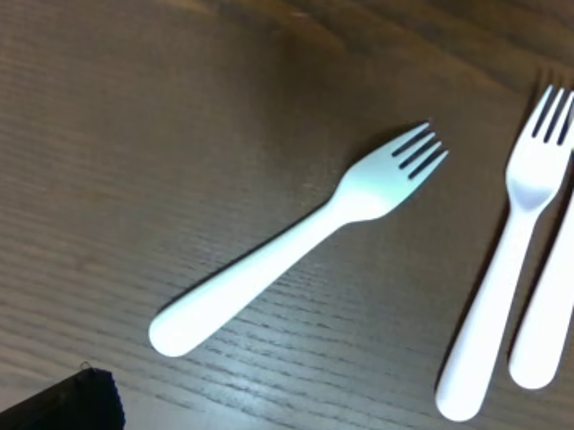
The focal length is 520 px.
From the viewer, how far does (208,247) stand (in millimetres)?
243

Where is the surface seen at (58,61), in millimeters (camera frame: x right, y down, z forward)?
(-99, -67, 240)

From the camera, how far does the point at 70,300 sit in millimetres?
250

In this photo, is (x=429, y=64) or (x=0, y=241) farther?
(x=0, y=241)

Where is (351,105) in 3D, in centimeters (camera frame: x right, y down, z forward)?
(3.0, -4.9, 23.1)

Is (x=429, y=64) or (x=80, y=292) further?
(x=80, y=292)

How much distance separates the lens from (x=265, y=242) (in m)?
0.241

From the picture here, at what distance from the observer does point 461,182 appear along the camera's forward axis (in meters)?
0.231

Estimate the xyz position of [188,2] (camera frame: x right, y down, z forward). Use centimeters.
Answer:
(-4.2, -9.3, 23.3)

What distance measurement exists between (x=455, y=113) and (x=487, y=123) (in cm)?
1.5

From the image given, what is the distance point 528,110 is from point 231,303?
16.2cm

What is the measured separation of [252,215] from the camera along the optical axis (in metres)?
0.240

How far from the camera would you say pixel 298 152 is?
0.235m

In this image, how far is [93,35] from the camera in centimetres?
23.8

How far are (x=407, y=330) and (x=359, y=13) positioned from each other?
14.7 cm

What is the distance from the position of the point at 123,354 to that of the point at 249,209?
9.0cm

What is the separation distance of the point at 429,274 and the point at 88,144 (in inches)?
6.50

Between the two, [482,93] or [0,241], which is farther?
[0,241]

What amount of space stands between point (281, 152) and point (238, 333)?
3.41 inches

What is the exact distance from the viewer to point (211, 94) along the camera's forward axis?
0.775 ft

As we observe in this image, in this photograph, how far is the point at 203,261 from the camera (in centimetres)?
24.4
